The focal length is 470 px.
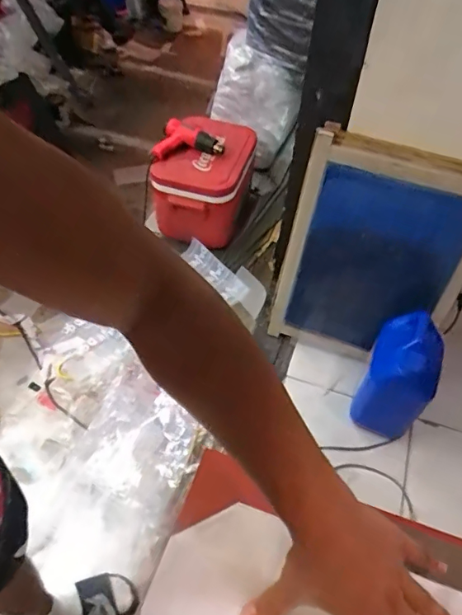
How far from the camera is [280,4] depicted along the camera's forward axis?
1.643 metres

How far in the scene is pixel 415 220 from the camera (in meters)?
1.245

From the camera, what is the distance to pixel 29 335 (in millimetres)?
1700

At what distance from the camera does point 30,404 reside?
152.9 cm

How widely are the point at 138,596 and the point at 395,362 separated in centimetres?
87.9

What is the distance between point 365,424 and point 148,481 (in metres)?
0.671

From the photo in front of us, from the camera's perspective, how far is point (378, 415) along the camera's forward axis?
1413mm

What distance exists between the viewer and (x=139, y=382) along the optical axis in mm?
1571

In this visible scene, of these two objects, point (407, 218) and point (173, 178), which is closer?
point (407, 218)

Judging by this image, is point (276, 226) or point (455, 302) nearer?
point (455, 302)

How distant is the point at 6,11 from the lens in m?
2.234

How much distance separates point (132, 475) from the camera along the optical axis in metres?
1.217

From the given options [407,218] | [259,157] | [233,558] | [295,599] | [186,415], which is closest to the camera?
[295,599]

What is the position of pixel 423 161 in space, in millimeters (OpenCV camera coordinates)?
(479, -362, 1174)

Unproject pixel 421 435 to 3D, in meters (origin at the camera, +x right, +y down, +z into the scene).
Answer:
(0.590, 0.396, 1.459)

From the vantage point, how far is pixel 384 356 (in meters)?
1.255

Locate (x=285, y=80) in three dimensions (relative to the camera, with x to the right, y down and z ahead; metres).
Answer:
(0.219, -0.923, 1.919)

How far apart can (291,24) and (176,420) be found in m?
1.405

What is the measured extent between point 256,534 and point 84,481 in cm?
110.6

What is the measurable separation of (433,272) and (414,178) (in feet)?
0.878

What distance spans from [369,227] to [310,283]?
11.19 inches

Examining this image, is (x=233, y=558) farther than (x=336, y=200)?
No

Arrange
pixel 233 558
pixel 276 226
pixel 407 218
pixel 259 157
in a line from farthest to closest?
pixel 259 157
pixel 276 226
pixel 407 218
pixel 233 558
